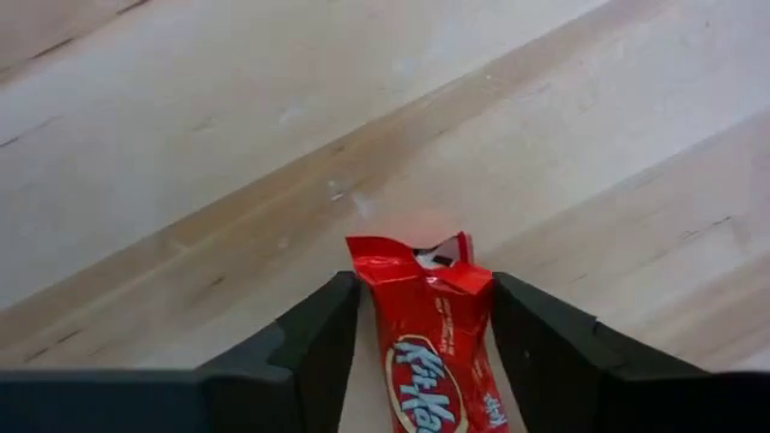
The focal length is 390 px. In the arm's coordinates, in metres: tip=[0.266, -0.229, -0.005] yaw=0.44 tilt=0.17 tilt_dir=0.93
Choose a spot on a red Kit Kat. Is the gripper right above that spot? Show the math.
Red Kit Kat: pixel (436, 354)
Where the gripper would land: (424, 287)
Offset right in the image ≈ 0.000 m
Offset up in the image ≈ -0.012 m
Image right, in the arm's axes = (cos(yaw), sin(yaw)) = (cos(0.44), sin(0.44)) = (0.905, 0.426)
Image up, in the arm's axes = (-sin(yaw), cos(yaw)) = (-0.426, 0.905)
Move = offset right × image right + offset up × image up = 0.000 × (0.905, 0.426) + (-0.012) × (-0.426, 0.905) = (0.005, -0.011) m
New position = tip + move = (0.266, -0.229) + (0.005, -0.011) = (0.271, -0.240) m
Distance to move = √(0.005² + (-0.011)²) = 0.012 m
Lined up (within 0.02 m)? 0.012 < 0.02, so yes
